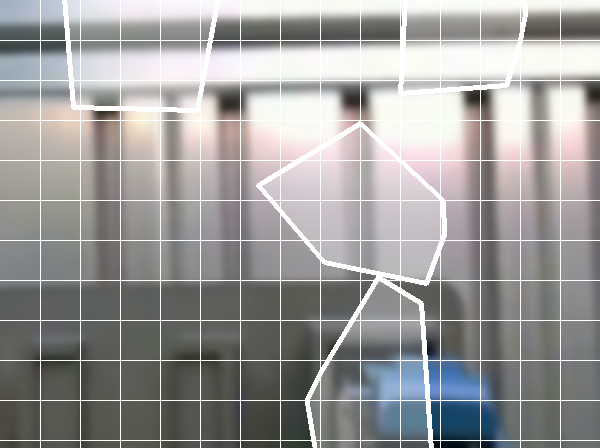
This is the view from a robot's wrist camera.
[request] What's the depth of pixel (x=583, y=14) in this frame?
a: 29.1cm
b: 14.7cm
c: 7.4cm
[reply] a
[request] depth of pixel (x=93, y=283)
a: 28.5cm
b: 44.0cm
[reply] a
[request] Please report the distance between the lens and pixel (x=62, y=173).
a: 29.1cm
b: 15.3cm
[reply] a
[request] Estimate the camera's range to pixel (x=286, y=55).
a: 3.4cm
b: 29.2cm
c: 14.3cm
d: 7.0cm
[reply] b
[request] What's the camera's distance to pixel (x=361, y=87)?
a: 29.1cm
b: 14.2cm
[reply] a
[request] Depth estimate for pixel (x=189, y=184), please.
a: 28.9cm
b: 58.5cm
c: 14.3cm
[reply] a
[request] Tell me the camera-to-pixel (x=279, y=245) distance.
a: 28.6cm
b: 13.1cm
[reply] a
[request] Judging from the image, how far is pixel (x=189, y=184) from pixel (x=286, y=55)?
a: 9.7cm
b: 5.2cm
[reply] b
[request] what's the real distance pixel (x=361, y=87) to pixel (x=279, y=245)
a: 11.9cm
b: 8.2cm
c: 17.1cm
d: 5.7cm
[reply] d
